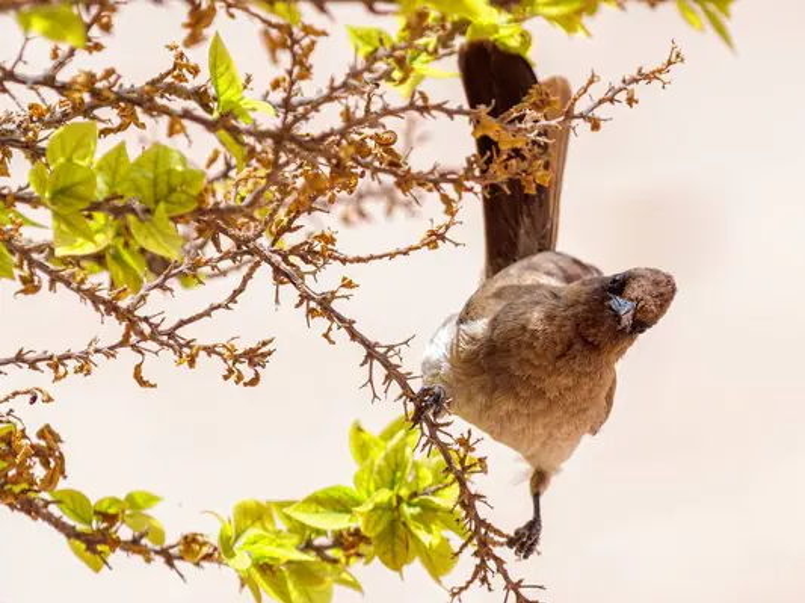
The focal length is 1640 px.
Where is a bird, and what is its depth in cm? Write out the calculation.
Pixel: (533, 307)
Edges: (520, 58), (533, 552)
Size in pixels = sqrt((533 - 520)^2 + (552 - 58)^2) = 494 px
Physical size ≈ 15.8 cm
Distance from the camera = focal length * physical size / size in pixels = 1640 * 15.8 / 494 = 52.5 cm
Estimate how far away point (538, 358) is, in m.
0.51
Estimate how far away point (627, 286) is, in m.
0.49
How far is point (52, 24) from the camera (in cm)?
28.0
